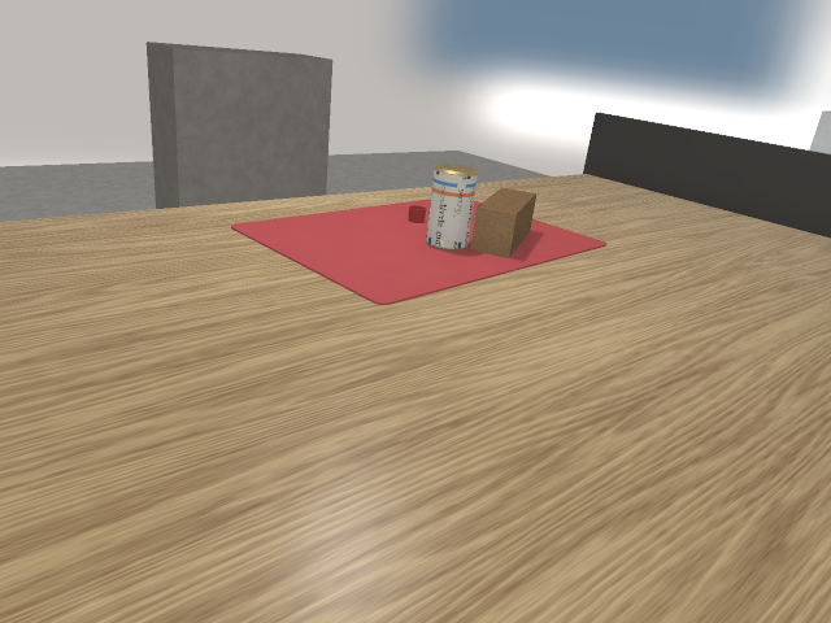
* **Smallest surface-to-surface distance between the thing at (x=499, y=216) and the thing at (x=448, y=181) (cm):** 0.7
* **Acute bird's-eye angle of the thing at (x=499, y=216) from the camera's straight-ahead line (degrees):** 18
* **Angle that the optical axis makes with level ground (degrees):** 23
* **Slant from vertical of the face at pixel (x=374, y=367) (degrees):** 90
